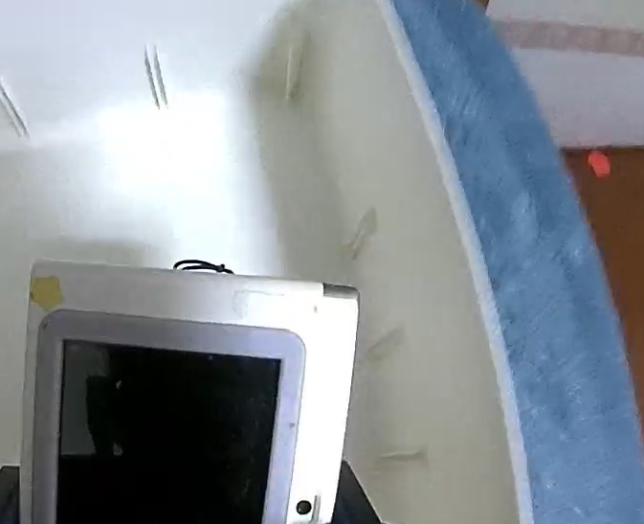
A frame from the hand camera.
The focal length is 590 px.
Tell me the distance from the viewpoint to the point at <549, 511>. (in metres)
Approximately 0.20 meters.

Which is closest to the camera between the dark screen near <178, 490> and the blue fuzzy cloth near <551, 241>?
That's the dark screen.

Compute the depth of the point at <310, 492> in camera coordinates. (in metres)
Depth: 0.10 meters.

Check whether the distance from the camera to the point at <84, 326> exceeds 0.06 meters.
yes

In this image, is the point at <636, 489> over 0.4 meters away from the camera?
no

Is the point at <324, 10> out past 0.3 meters from the camera?
no

What's the camera depth reading for the point at <288, 43> (metres)?
0.20 meters or so.

Looking at this photo, what's the depth of the point at <563, 324> (metres)?
About 0.22 meters from the camera.

